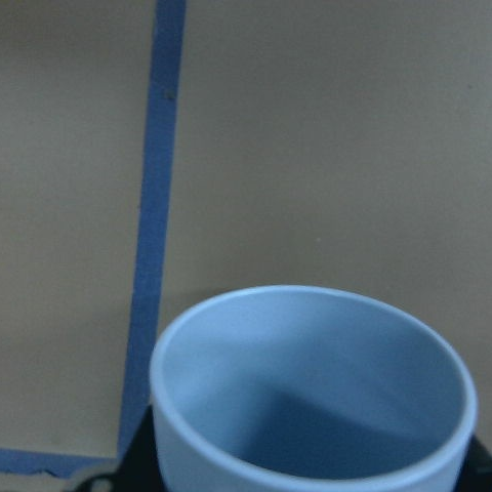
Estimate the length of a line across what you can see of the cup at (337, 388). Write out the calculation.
Real size ~ 10.0 cm
Endpoints: (152, 388), (474, 388)
Apparent size = 474 - 152 = 322 px
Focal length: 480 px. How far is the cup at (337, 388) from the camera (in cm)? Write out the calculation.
Distance from the camera = focal length * real size / apparent size = 480 * 10.0 / 322 = 14.9 cm
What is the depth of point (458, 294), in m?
0.185
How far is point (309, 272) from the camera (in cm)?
18.0
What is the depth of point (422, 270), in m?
0.183
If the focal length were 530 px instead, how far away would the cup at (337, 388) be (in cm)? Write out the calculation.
Distance from the camera = focal length * real size / apparent size = 530 * 10.0 / 322 = 16.5 cm
